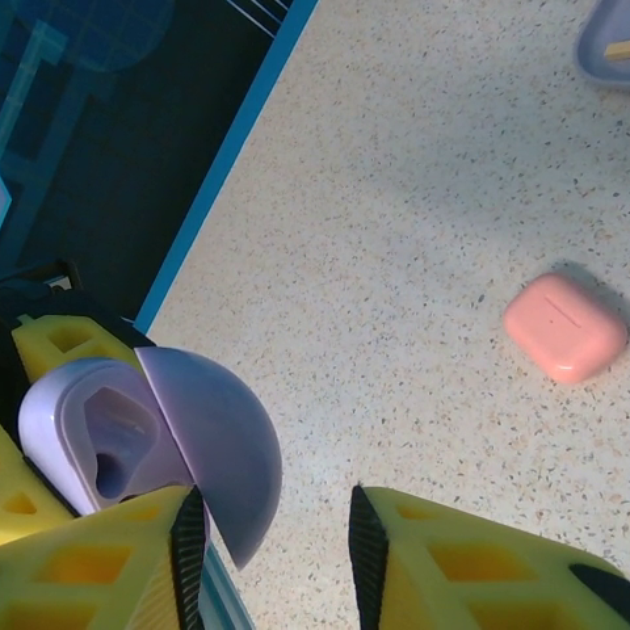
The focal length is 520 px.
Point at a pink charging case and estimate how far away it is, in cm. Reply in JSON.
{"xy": [571, 335], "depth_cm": 26.1}
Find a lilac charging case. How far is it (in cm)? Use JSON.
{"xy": [110, 432], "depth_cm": 9.7}
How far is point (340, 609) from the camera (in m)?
0.340
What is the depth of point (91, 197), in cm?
64.5
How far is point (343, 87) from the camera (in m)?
0.505
